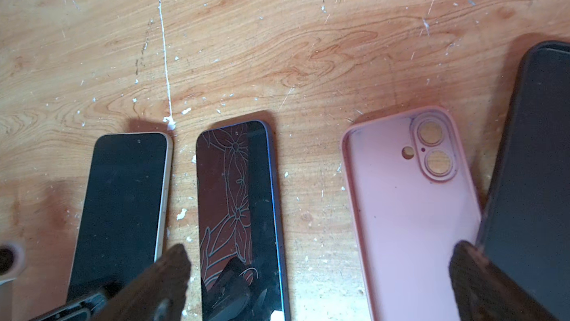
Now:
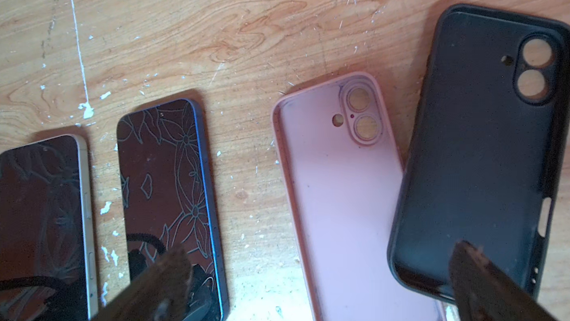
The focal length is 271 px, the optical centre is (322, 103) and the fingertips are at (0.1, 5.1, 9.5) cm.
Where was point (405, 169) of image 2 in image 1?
[484, 212]
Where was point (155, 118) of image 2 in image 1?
[230, 137]
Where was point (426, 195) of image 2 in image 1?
[508, 244]
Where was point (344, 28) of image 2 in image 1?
[416, 59]
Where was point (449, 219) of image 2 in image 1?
[535, 274]
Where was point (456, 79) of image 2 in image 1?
[543, 120]
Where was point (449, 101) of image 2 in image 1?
[535, 143]
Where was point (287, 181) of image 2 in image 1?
[354, 209]
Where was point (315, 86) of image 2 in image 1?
[385, 117]
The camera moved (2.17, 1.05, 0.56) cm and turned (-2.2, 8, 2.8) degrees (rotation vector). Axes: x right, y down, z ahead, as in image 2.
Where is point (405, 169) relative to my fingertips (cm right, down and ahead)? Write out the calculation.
Same point in image 1: (484, 212)
Lens distortion: small
With the camera's turn undone = (484, 212) rotated by (2.2, -8, -2.8) degrees = (439, 187)
Parallax in x = 439 − 405 = 34 px
Pixels from centre = 439 − 322 = 117 px
Depth = (focal length × move right − pixels from centre × move ahead) / parallax = (271 × 2.17 − 117 × 0.56) / 34 = (588.07 − 65.52) / 34 = 522.55 / 34 = 15.4 cm
Right of the camera ≈ 4.7 cm
Down from the camera ≈ 3.5 cm
From the fingertips = (right, down, depth) − fingertips = (4.7, 3.5, 15.4) − (0.1, 5.1, 9.5) = (4.6, -1.6, 5.9) cm
Between the fingers? no
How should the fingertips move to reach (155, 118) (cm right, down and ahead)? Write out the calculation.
Same point in image 1: (230, 137)
Lens distortion: small
With the camera's turn undone = (230, 137) rotated by (2.2, -8, -2.8) degrees = (188, 134)
Parallax in x = 188 − 155 = 33 px
Pixels from centre = 188 − 322 = -134 px
Depth = (focal length × move right − pixels from centre × move ahead) / parallax = (271 × 2.17 − (-134) × 0.56) / 33 = (588.07 − (-75.04)) / 33 = 663.11 / 33 = 20.1 cm
Right of the camera = (x − centre x) × depth / focal length = (155 − 322) × 20.1 / 271 = -12.4 cm
Down from the camera = (y − centre y) × depth / focal length = (118 − 103) × 20.1 / 271 = 1.1 cm
From the fingertips = (right, down, depth) − fingertips = (-12.4, 1.1, 20.1) − (0.1, 5.1, 9.5) = (-12.5, -4.0, 10.6) cm
Between the fingers? no
